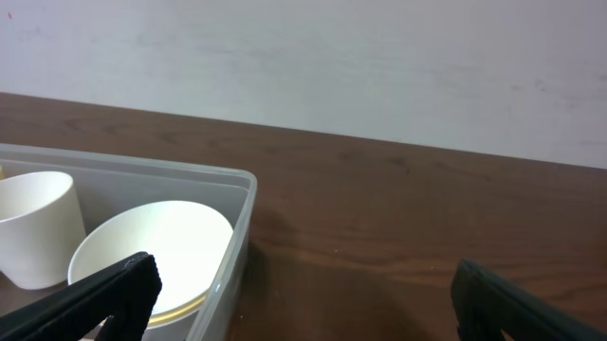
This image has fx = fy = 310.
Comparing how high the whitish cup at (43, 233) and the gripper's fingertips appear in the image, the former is higher.
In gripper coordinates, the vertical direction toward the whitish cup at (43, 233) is down.
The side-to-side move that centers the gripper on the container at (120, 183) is 7 inches left.
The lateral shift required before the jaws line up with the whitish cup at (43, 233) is 8 inches left.
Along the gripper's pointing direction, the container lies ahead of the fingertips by 8 inches.
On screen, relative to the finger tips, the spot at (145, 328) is lower.
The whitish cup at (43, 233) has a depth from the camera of 9 inches.
